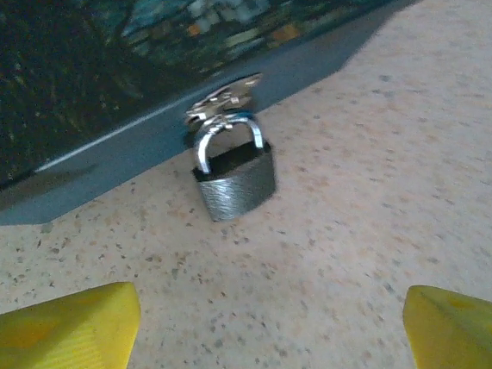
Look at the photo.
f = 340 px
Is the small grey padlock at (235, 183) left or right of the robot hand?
Pretty sure it's left.

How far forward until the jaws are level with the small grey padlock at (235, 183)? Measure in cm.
4.5cm forward.

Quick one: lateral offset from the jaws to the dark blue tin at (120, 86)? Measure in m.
It comes to 0.034m to the left.

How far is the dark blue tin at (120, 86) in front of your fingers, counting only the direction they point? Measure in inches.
Roughly 0.3in ahead of the tips.

